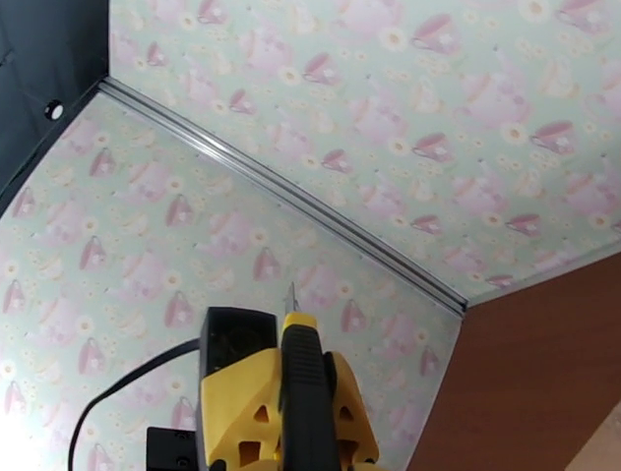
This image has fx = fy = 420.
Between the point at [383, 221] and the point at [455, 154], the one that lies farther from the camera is the point at [383, 221].
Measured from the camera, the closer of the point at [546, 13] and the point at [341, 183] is the point at [546, 13].
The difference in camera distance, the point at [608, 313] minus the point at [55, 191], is -0.270 metres.
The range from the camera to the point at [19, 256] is 0.647 metres.
